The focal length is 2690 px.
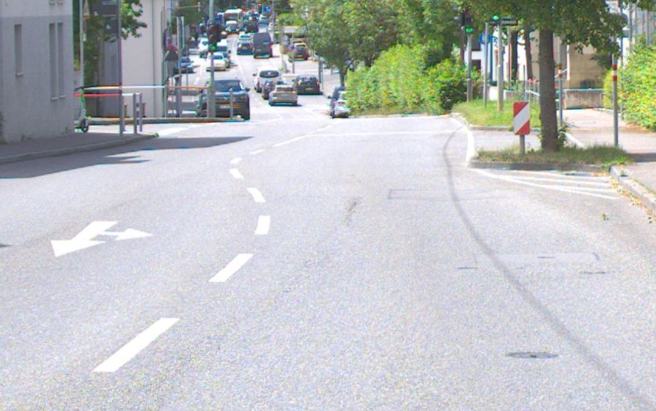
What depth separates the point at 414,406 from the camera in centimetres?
1232

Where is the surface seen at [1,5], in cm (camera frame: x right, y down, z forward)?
(-699, -426, 5783)

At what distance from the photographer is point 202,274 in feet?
67.4

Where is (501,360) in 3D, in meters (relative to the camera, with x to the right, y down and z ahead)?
(0.93, 0.82, 14.36)

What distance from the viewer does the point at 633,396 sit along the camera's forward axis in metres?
12.8

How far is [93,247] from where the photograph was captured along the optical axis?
915 inches

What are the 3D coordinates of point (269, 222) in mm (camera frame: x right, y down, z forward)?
(-590, 163, 27286)

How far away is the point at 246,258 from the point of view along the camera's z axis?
22013 millimetres

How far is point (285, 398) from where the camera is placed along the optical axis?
41.9 feet

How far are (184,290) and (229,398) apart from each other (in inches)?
246

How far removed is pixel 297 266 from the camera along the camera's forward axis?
840 inches

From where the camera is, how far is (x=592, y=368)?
45.7 feet

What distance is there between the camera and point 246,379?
1349 cm
